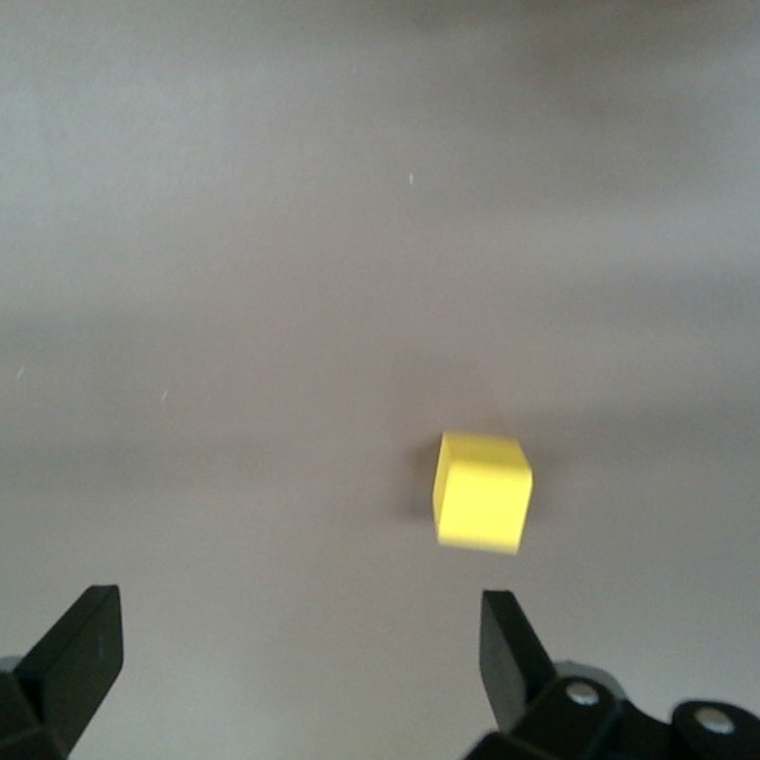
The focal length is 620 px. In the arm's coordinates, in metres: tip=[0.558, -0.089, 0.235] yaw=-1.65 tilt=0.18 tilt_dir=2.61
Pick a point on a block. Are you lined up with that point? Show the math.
Block: at (483, 491)
Spot straight below the gripper: (356, 371)
Error right in the image ≈ 0.078 m
Error up in the image ≈ -0.059 m
Image right, in the arm's axes = (cos(yaw), sin(yaw)) = (cos(-1.65), sin(-1.65)) = (-0.079, -0.997)
Image up, in the arm's axes = (-sin(yaw), cos(yaw)) = (0.997, -0.079)
Move = error right · image right + error up · image up = 0.078 · (-0.079, -0.997) + (-0.059) · (0.997, -0.079) = (-0.065, -0.073) m
Target = tip + move = (0.558, -0.089) + (-0.065, -0.073) = (0.493, -0.162) m
Length of the move = √((-0.065)² + (-0.073)²) = 0.098 m
Lined up (within 0.02 m)? 0.098 ≥ 0.02, so no
